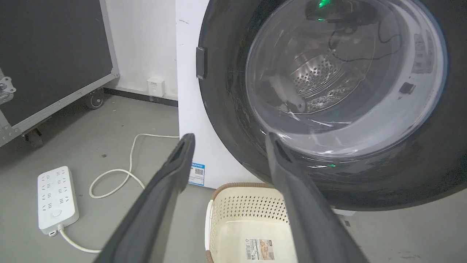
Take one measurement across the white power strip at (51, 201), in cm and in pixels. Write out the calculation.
Physical size ≈ 10.9 cm
Endpoints: (38, 204), (75, 198)
Apparent size = √((75 - 38)² + (204 - 198)²) = 37 px
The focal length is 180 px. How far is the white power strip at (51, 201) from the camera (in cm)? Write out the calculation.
Distance from the camera = focal length × physical size / apparent size = 180 × 10.9 / 37 = 53.0 cm
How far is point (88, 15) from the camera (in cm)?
78.9
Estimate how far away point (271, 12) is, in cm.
32.5
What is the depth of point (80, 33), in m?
0.771
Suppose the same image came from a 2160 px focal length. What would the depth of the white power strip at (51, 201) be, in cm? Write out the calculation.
Distance from the camera = focal length × physical size / apparent size = 2160 × 10.9 / 37 = 636.3 cm
